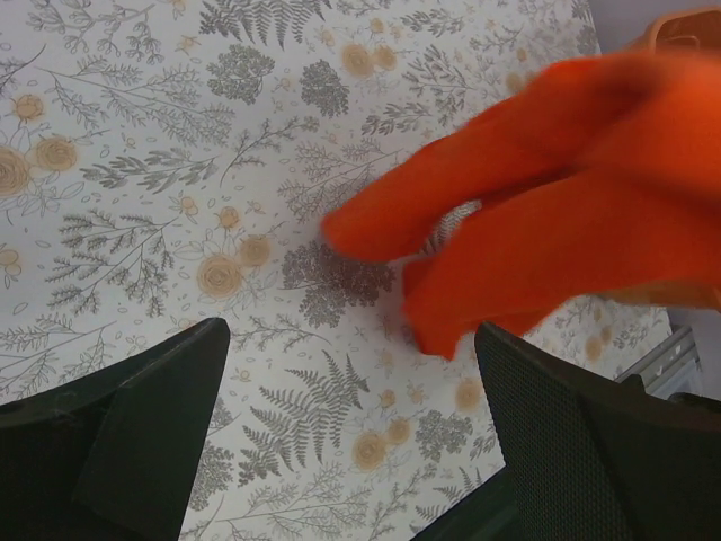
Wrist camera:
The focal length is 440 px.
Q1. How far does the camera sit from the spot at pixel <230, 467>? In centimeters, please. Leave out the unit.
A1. 39.3

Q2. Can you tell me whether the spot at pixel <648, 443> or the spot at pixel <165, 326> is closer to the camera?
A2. spot at pixel <648, 443>

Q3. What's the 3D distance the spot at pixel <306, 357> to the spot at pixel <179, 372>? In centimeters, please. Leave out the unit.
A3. 33.2

